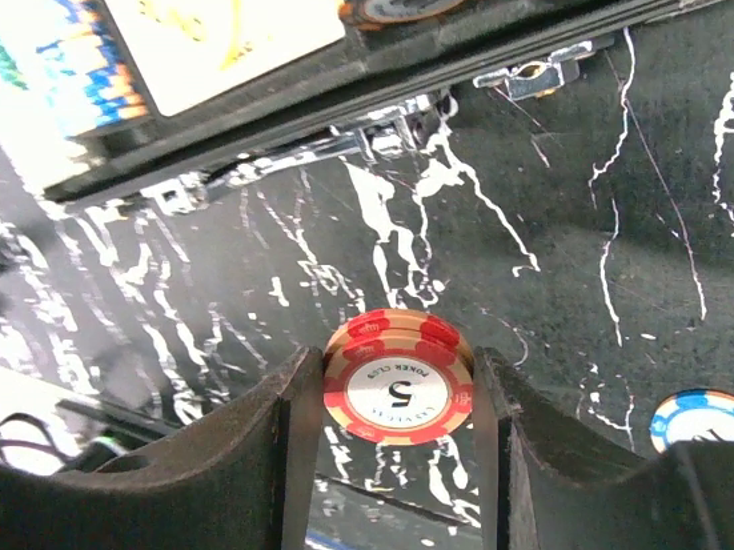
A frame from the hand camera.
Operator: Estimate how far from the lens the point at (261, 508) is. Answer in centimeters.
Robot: 8.0
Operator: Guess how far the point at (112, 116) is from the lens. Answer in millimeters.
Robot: 219
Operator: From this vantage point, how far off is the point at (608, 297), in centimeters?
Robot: 18.6
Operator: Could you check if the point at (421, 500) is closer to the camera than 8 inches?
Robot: No.
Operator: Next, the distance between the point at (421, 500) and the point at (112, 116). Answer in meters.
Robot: 0.232
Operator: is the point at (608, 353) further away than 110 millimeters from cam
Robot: Yes.
